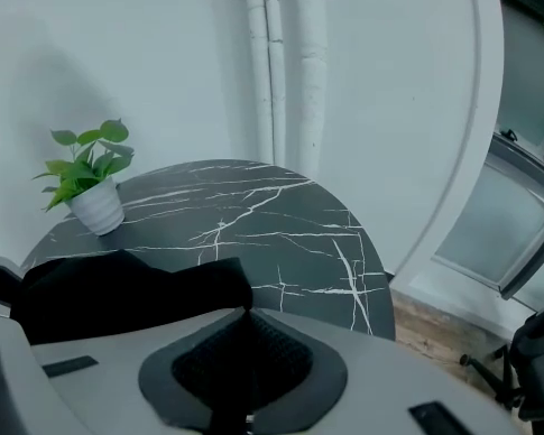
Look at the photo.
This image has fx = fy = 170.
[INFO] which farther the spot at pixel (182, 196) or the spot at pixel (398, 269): The spot at pixel (398, 269)
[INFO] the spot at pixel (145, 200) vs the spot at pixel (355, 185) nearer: The spot at pixel (145, 200)
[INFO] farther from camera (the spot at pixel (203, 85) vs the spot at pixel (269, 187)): The spot at pixel (203, 85)
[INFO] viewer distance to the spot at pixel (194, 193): 14 inches
